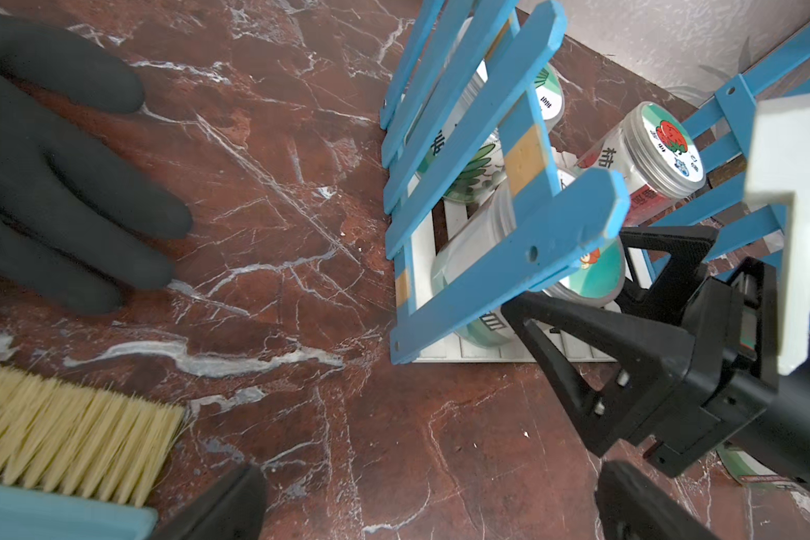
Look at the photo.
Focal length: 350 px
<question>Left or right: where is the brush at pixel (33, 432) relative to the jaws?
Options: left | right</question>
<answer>left</answer>
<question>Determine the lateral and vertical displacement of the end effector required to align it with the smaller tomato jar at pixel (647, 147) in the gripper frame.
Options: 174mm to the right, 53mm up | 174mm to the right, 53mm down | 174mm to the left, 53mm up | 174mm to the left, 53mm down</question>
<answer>174mm to the right, 53mm up</answer>
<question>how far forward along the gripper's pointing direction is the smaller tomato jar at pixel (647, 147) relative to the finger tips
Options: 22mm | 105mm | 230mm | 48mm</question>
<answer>230mm</answer>
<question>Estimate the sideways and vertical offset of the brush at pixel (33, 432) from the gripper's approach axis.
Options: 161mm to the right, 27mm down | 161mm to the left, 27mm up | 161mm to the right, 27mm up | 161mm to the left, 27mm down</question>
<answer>161mm to the left, 27mm down</answer>
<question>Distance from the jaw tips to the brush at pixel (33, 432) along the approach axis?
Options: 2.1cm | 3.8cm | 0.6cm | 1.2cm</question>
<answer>3.8cm</answer>
